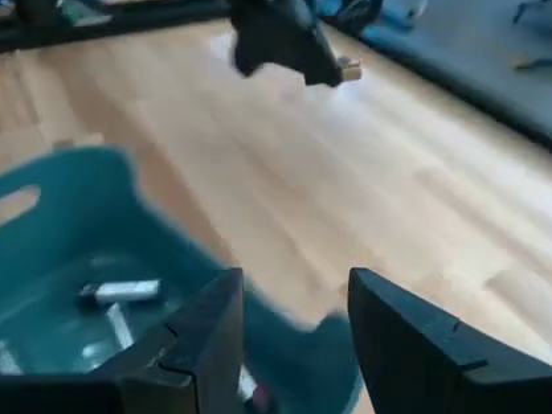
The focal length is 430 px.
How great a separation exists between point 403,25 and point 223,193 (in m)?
3.285

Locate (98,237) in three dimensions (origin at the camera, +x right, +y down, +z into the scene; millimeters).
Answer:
(-114, 20, 270)

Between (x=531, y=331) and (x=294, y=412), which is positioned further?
(x=531, y=331)

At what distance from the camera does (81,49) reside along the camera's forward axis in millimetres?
532

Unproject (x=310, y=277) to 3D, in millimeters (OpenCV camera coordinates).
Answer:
(23, 47, 287)

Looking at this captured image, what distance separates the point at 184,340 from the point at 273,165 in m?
0.315

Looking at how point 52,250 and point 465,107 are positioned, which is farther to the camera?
point 465,107

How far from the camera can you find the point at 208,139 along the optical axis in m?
0.399

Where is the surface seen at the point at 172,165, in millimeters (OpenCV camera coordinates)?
(-89, -35, 366)

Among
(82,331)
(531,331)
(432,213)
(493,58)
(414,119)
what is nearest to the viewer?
(82,331)

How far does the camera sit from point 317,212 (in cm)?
33.5

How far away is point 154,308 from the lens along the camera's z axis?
0.830ft

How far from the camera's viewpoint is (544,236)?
0.334 metres

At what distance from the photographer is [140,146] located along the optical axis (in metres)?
0.385

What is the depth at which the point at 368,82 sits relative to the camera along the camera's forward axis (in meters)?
0.508

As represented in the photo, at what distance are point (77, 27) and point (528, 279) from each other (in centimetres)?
56.3

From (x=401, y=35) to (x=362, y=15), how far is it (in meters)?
2.718

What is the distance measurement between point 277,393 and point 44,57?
1.605ft

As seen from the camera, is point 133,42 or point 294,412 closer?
point 294,412

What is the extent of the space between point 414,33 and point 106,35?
300.0 centimetres

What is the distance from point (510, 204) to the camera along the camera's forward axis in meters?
0.360

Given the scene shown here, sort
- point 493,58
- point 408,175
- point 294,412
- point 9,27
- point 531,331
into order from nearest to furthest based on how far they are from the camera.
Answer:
point 294,412 < point 531,331 < point 408,175 < point 9,27 < point 493,58

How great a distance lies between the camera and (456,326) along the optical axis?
0.245 ft
